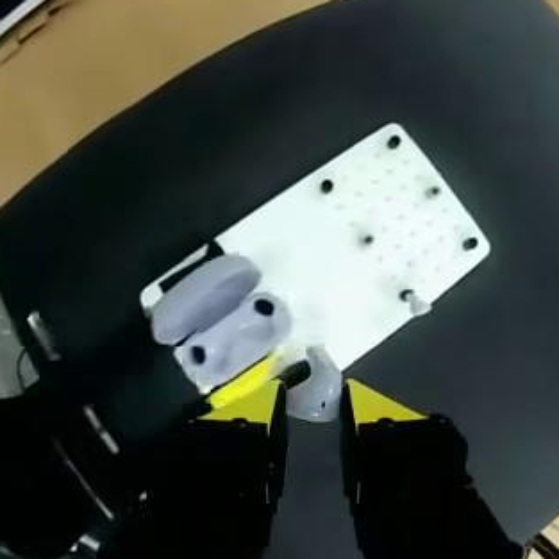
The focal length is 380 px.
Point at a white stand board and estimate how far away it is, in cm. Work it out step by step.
Position in the image: (372, 234)
Edge pixels: (302, 179), (398, 328)
Size in pixels = sqrt((398 - 302)^2 + (328 - 179)^2) = 177 px
Physical size: about 15.9 cm
Depth = focal length * physical size / size in pixels = 380 * 15.9 / 177 = 34.1 cm
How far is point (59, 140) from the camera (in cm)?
107.9
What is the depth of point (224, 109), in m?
0.353
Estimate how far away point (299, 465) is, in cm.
30.6
